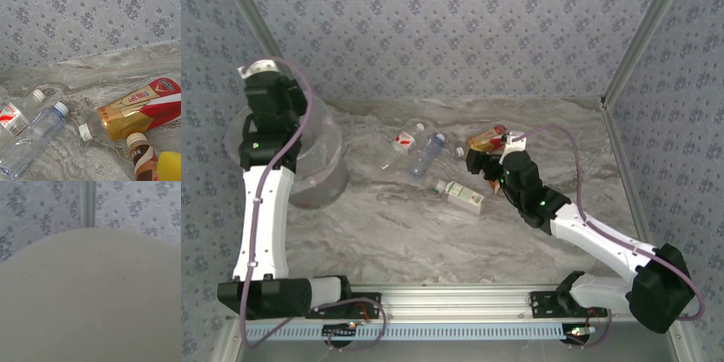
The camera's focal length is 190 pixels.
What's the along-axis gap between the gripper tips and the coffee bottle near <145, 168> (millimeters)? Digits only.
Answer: 113
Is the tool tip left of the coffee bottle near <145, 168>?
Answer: yes
